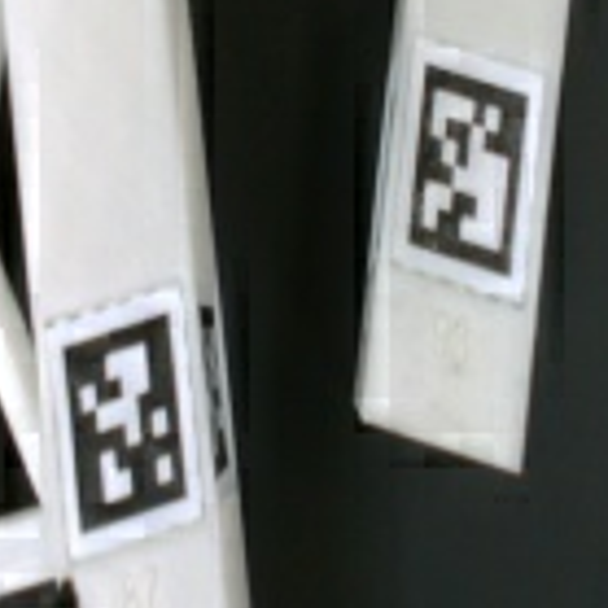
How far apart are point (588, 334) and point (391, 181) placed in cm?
6.0

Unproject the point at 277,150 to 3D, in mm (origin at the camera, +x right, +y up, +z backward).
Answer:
(-6, 20, -161)

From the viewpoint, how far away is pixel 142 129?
0.131 meters

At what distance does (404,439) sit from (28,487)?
8.7cm

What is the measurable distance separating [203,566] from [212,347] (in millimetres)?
28

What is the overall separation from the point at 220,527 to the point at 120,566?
1.9 cm

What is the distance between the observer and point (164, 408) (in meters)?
0.131

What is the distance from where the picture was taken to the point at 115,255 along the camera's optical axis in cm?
13.1

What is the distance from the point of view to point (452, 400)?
13.0 centimetres

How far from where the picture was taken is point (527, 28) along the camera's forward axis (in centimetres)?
12.9

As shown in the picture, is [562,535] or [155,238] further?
[562,535]

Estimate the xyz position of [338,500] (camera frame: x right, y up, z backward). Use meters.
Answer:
(0.008, -0.026, -0.160)

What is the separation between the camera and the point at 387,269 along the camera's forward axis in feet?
0.426

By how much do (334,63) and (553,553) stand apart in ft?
0.268

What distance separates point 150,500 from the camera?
0.430 feet

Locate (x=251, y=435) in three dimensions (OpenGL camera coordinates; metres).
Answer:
(-0.012, -0.017, -0.161)

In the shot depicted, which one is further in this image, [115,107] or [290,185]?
[290,185]

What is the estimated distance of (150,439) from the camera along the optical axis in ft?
0.430

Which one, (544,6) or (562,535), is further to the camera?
(562,535)

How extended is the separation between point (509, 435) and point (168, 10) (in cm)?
7.9

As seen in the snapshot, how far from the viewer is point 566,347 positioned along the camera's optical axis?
15.9 centimetres
